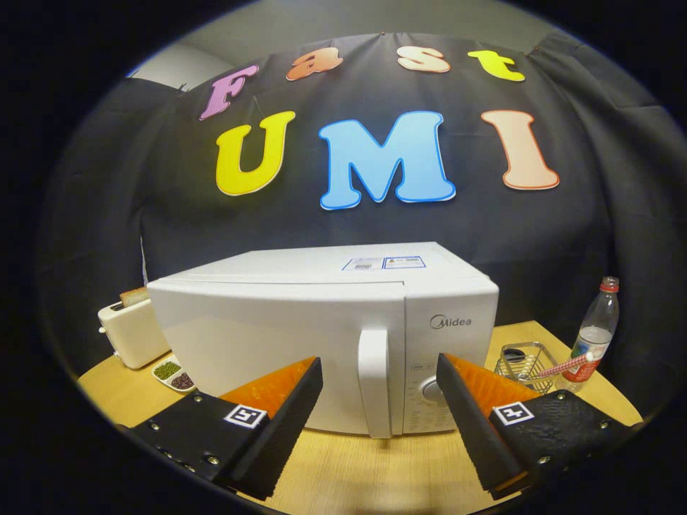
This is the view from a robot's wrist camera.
Distance of point (478, 299) from camera < 0.25 m?
A. No
B. Yes
Answer: B.
i need the depth for point (429, 315)
A. 0.382 m
B. 0.235 m
C. 0.144 m
D. 0.089 m
Answer: C.
Out of point (536, 226) and point (214, 306), which is closer in?
A. point (214, 306)
B. point (536, 226)
Answer: A.
